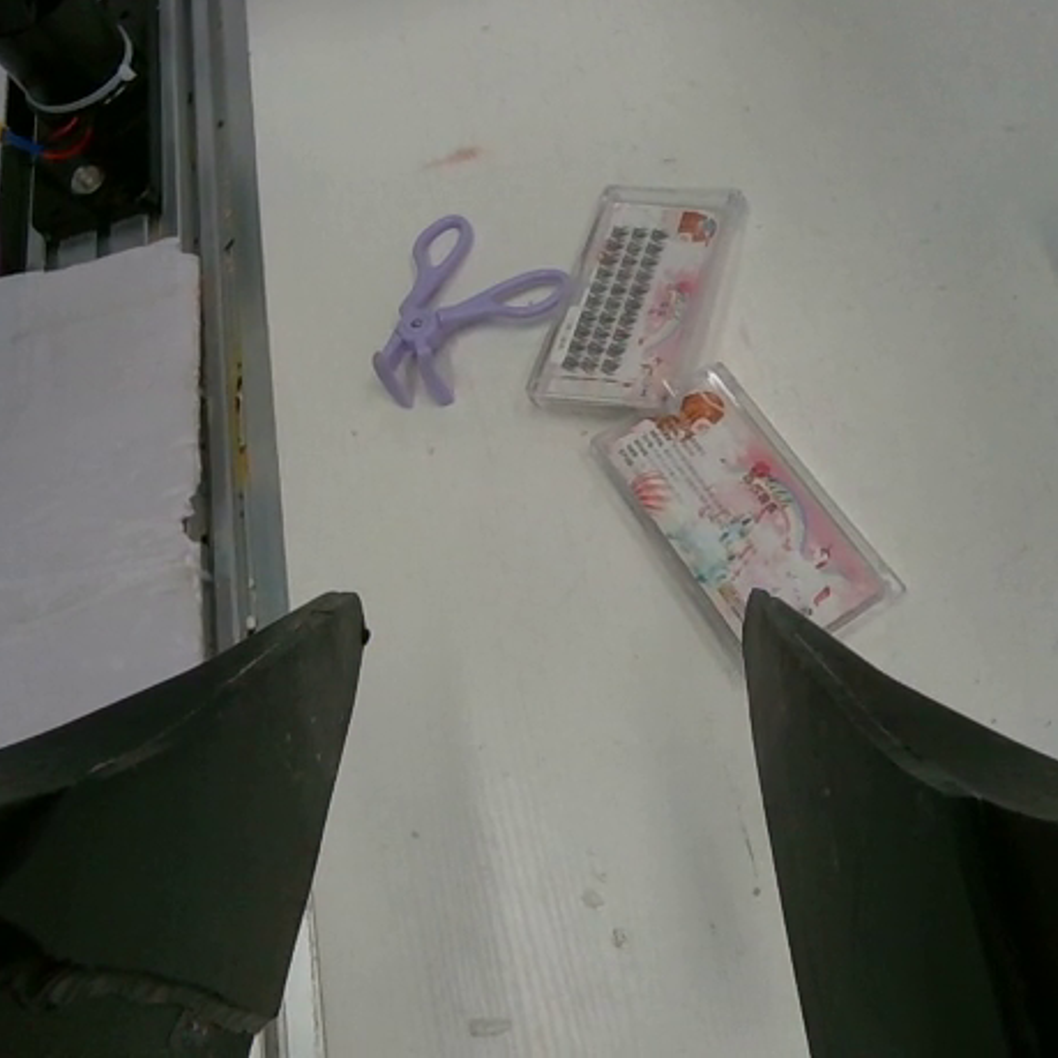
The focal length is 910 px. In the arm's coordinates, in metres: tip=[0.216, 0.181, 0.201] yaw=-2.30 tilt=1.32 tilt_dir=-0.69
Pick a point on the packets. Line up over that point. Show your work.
Packets: at (641, 298)
Where the gripper would land: (651, 782)
Offset right in the picture: about 0.002 m
Offset up in the picture: about 0.197 m
Picture right, in the arm's axes = (cos(yaw), sin(yaw)) = (cos(-2.30), sin(-2.30)) = (-0.666, -0.746)
Picture up, in the arm's axes = (-sin(yaw), cos(yaw)) = (0.746, -0.666)
Move = offset right * picture right + offset up * picture up = 0.002 * (-0.666, -0.746) + 0.197 * (0.746, -0.666) = (0.146, -0.133) m
New position = tip + move = (0.216, 0.181) + (0.146, -0.133) = (0.362, 0.048) m
Distance to move = sqrt(0.146^2 + (-0.133)^2) = 0.197 m
Lined up already (within 0.02 m)? 0.197 >= 0.02, so no
